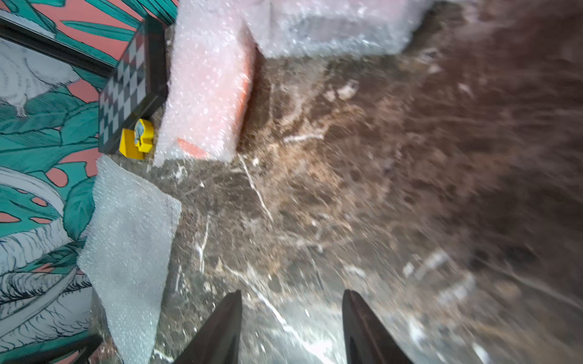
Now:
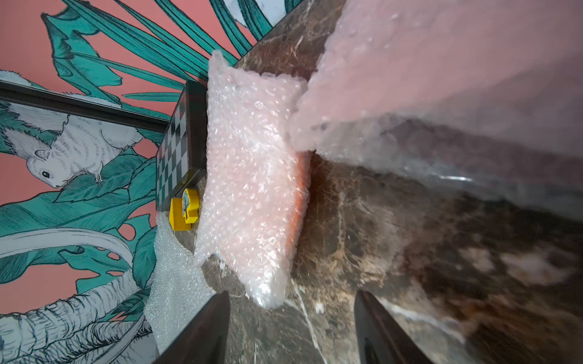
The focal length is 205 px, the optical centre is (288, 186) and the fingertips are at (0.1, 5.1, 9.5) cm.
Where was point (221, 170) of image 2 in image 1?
[186, 73]
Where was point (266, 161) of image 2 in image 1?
[224, 55]
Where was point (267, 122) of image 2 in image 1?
[225, 25]
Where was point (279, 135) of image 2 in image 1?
[233, 35]
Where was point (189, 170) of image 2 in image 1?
[147, 96]
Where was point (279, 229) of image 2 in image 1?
[231, 102]
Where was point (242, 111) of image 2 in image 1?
[208, 17]
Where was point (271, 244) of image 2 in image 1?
[225, 111]
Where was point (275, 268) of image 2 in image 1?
[227, 128]
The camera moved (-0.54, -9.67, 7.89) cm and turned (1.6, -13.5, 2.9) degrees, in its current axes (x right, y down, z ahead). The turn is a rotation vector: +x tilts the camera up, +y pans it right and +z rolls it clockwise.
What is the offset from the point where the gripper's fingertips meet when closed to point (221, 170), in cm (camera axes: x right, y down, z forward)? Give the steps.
In image 1: (186, 73)
Lens distortion: small, but non-square pixels can throw off triangulation
Depth by eye ≈ 17.7 cm
Right of the camera = (x - centre x) × depth / focal length = (221 - 288) × 17.7 / 205 = -5.8 cm
Down from the camera = (y - centre y) × depth / focal length = (170 - 186) × 17.7 / 205 = -1.4 cm
From the fingertips = (right, down, depth) - fingertips = (-5.8, -1.4, 17.7) - (0.1, 5.1, 9.5) = (-5.9, -6.5, 8.2) cm
Between the fingers? no
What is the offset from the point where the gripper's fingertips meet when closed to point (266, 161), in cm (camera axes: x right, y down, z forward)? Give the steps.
In image 1: (224, 55)
Lens distortion: small, but non-square pixels can throw off triangulation
Depth by eye ≈ 13.4 cm
Right of the camera = (x - centre x) × depth / focal length = (266 - 288) × 13.4 / 205 = -1.4 cm
Down from the camera = (y - centre y) × depth / focal length = (161 - 186) × 13.4 / 205 = -1.6 cm
From the fingertips = (right, down, depth) - fingertips = (-1.4, -1.6, 13.4) - (0.1, 5.1, 9.5) = (-1.5, -6.7, 3.9) cm
Between the fingers? no
